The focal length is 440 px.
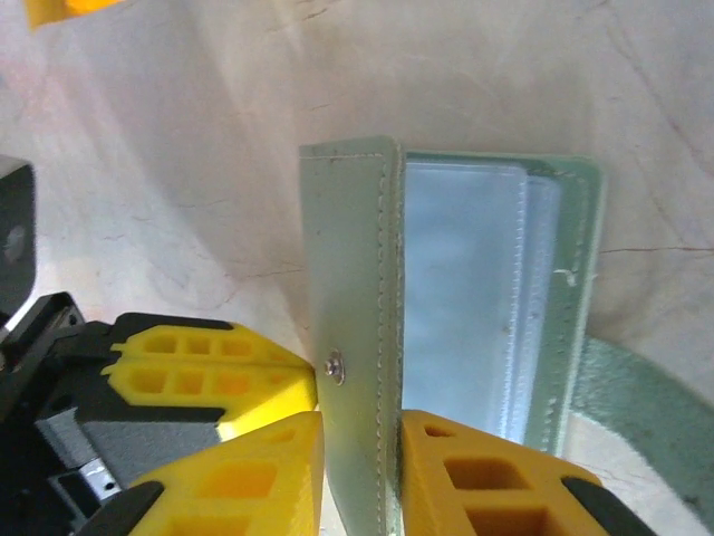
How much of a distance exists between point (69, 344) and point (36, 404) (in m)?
0.02

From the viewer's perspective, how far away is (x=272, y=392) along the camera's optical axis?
135mm

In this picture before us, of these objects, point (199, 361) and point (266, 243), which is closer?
point (199, 361)

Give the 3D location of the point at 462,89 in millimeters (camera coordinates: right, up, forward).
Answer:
(28, 46, 112)

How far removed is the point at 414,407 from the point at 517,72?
0.10 m

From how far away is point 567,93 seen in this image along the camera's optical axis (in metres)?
0.10

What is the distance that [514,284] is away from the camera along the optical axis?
0.12 m

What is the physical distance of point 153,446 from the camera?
0.388ft

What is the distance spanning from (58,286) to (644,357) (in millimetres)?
373

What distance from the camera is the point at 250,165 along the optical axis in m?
0.17

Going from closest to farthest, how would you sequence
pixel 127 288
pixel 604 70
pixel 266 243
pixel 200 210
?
pixel 604 70
pixel 266 243
pixel 200 210
pixel 127 288

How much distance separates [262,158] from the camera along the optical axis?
0.535ft

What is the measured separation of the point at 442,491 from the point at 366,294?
1.59 inches

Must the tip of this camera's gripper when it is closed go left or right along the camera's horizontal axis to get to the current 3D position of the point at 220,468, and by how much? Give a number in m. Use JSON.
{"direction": "left", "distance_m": 0.023}

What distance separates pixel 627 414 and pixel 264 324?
0.431ft

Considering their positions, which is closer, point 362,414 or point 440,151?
point 362,414

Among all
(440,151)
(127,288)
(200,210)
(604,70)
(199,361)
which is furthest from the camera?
(127,288)

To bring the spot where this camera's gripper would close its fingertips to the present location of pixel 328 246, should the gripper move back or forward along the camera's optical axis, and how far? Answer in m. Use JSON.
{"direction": "forward", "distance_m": 0.017}

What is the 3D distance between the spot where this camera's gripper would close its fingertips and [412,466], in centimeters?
2.4

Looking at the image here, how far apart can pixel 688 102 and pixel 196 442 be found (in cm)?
14.0

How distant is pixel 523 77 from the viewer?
0.337 ft

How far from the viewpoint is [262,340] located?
157mm

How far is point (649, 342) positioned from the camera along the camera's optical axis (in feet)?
0.33

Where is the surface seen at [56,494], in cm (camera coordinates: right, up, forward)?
(-8.3, -6.3, 12.1)

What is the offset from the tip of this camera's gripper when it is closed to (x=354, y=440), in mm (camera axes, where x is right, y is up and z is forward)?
(-1, -6, 13)

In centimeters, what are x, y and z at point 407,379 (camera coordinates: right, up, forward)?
(1.8, -3.5, 14.1)
